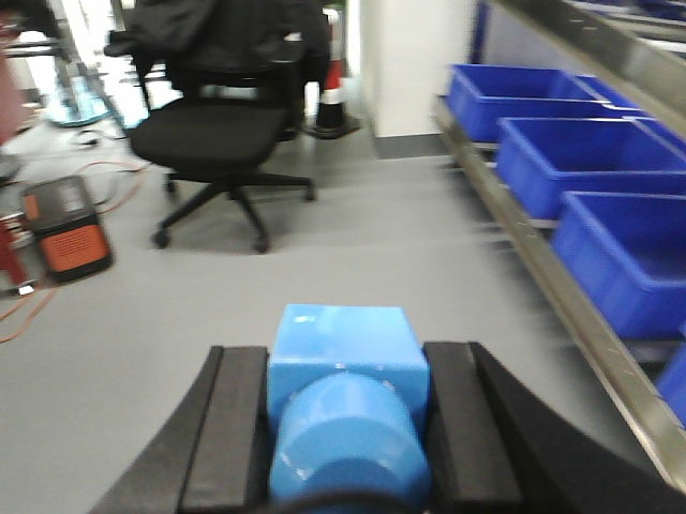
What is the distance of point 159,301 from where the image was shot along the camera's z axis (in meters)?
1.722

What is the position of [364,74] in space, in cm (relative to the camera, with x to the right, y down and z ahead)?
(11.3, -77.4, 252.0)

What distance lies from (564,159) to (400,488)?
5.880 feet

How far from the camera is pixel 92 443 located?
1328 millimetres

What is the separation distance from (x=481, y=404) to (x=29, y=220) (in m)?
1.896

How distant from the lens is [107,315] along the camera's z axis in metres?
1.679

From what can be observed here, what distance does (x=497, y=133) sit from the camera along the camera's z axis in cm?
178.9

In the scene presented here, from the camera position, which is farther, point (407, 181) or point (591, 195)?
point (407, 181)

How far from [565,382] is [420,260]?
1.998ft

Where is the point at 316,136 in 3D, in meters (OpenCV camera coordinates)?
(-0.118, -0.500, 2.612)

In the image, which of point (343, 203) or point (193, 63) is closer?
point (193, 63)

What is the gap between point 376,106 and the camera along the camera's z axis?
7.564ft

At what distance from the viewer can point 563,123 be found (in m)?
1.636

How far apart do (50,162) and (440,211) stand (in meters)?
1.772

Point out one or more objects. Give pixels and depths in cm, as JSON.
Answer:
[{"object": "blue block", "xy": [348, 342], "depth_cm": 10.6}]

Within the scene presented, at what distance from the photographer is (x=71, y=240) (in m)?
1.727

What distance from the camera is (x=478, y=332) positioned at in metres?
1.589

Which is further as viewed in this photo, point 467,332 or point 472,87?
point 472,87
